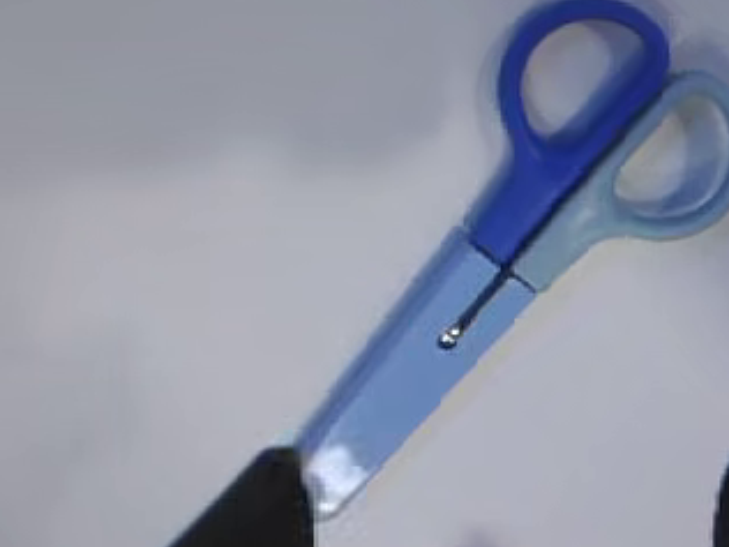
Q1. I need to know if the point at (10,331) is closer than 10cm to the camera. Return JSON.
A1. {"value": false}

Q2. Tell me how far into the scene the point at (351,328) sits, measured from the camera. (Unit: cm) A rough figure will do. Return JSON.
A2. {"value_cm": 23}

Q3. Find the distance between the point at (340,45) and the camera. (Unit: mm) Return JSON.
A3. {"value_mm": 215}

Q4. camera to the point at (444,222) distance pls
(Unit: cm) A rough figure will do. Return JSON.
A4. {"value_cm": 23}

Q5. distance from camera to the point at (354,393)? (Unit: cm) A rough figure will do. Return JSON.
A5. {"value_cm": 23}

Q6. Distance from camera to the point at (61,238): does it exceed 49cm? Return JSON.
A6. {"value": false}

